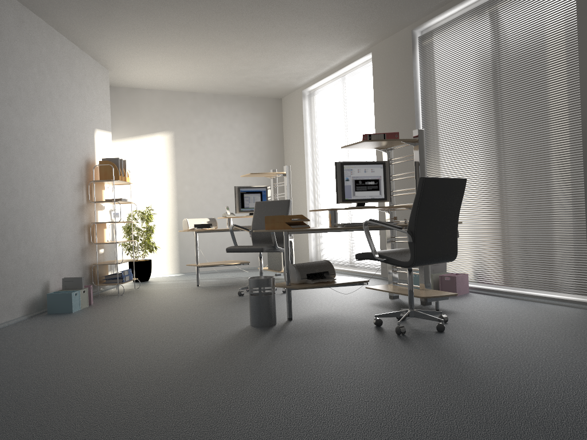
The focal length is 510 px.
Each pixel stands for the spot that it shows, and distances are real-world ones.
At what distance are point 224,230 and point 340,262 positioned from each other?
2.04m

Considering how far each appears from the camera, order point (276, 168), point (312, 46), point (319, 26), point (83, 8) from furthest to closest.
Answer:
1. point (276, 168)
2. point (312, 46)
3. point (319, 26)
4. point (83, 8)

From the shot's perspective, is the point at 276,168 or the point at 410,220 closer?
the point at 410,220

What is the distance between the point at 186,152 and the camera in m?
8.31

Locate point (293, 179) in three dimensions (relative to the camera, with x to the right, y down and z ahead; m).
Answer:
(0.00, -0.70, 8.78)

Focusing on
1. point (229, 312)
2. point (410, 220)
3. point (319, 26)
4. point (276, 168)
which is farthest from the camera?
point (276, 168)

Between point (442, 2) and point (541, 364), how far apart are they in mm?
3993

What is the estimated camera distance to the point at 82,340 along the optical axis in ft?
12.0

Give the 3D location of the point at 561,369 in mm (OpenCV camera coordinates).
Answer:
(1333, 746, 2529)

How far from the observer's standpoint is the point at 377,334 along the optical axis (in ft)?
11.3

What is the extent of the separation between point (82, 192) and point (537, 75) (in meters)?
5.00

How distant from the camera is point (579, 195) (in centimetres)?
414

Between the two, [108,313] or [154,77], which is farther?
[154,77]

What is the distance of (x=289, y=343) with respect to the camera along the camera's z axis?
10.9 feet

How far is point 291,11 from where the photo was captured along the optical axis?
5.33 meters

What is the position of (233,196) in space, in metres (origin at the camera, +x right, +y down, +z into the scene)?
(-1.03, -0.40, 8.64)

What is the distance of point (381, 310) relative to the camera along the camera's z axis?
14.2 feet

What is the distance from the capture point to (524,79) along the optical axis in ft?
15.0

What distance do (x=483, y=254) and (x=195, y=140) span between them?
16.7ft

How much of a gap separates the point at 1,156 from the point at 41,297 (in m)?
1.44

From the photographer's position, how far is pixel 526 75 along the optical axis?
14.9 ft

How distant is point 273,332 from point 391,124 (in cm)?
351

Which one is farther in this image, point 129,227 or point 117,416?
point 129,227
